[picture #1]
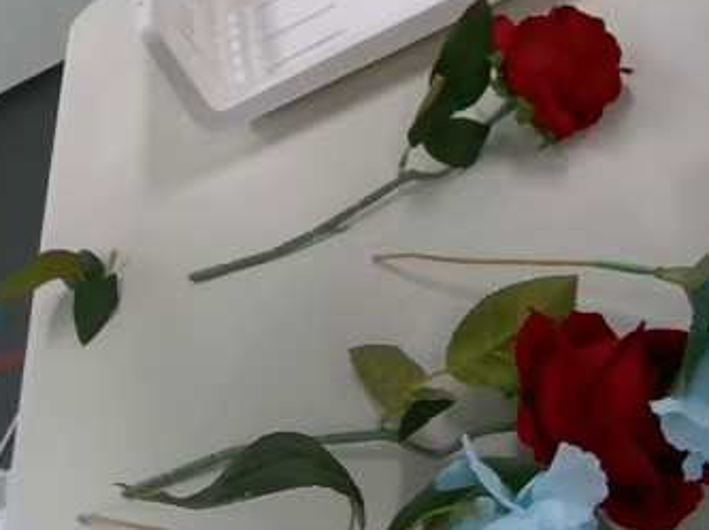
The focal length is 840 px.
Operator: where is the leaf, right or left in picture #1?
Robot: Right
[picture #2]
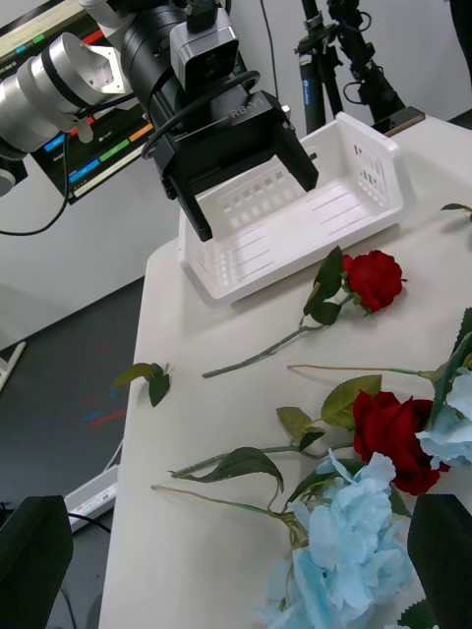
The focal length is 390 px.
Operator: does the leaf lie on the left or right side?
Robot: Right
